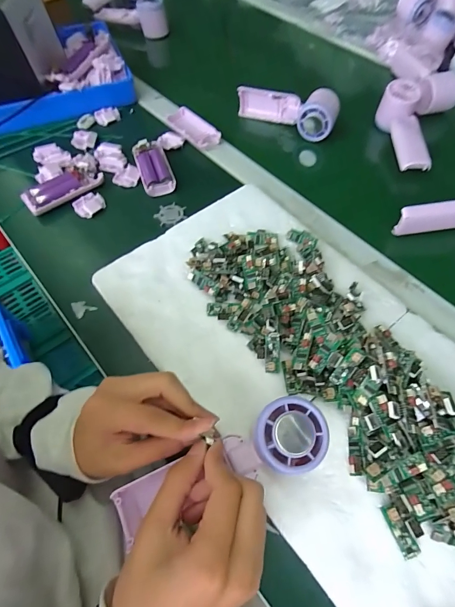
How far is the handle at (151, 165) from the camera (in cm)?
48.7
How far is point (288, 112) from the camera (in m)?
0.53
